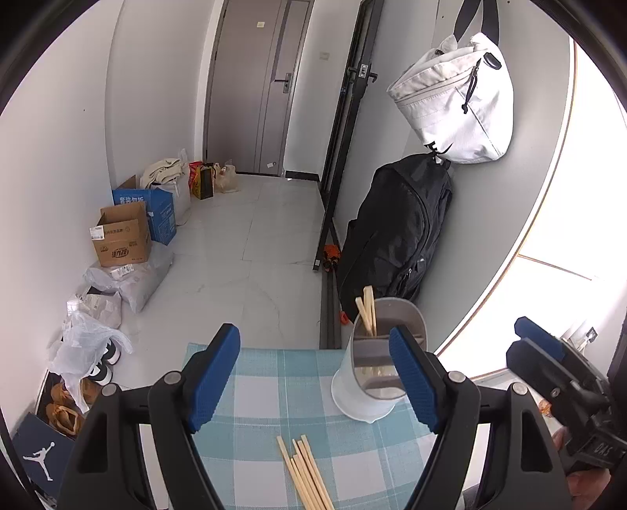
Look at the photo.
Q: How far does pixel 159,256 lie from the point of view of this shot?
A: Estimated at 99.7cm.
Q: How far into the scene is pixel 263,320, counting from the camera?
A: 96.9cm, roughly.
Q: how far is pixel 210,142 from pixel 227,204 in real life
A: Around 98.0cm, point to point.
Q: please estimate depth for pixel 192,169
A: Looks like 155.4cm.
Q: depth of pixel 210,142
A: The camera is 207.0cm from pixel 210,142.
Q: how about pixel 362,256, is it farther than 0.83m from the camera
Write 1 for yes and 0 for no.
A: 0
